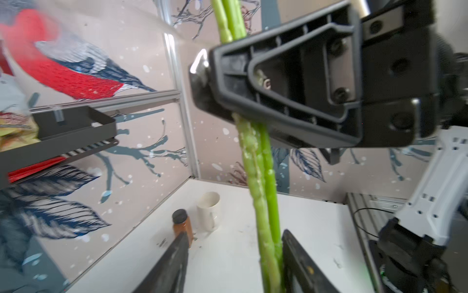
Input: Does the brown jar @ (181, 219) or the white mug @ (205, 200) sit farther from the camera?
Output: the white mug
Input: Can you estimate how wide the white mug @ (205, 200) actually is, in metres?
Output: around 0.071 metres
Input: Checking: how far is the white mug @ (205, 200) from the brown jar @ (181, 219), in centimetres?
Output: around 11.3 centimetres
